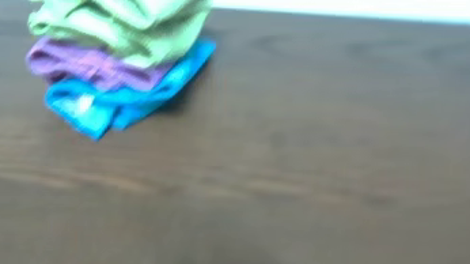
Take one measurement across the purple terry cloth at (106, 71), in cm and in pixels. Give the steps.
Actual span ≈ 10.9 cm
Opposite edges: (28, 56), (158, 82)
Span in the image = √((158 − 28)² + (82 − 56)²) = 133 px
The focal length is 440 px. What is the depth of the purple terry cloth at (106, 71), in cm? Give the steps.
Distance from the camera = focal length × actual span / span in the image = 440 × 10.9 / 133 = 36.1 cm
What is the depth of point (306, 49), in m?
0.519
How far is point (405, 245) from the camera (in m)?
0.309
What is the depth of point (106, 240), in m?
0.300
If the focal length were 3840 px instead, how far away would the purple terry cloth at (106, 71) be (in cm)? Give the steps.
Distance from the camera = focal length × actual span / span in the image = 3840 × 10.9 / 133 = 314.7 cm
